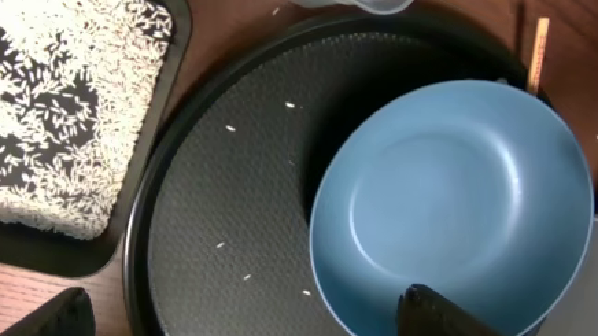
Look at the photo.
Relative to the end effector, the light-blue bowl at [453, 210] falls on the right.
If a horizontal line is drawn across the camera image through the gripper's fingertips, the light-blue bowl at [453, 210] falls above it.
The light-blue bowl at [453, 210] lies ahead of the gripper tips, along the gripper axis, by 22 cm.
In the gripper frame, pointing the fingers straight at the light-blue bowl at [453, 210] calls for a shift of 16 cm right and 12 cm down.
